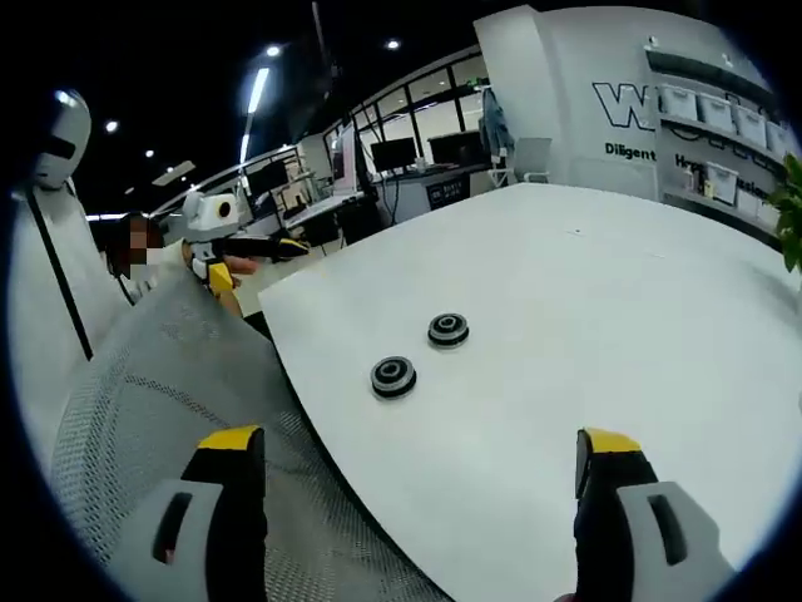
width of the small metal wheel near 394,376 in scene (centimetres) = 4.2
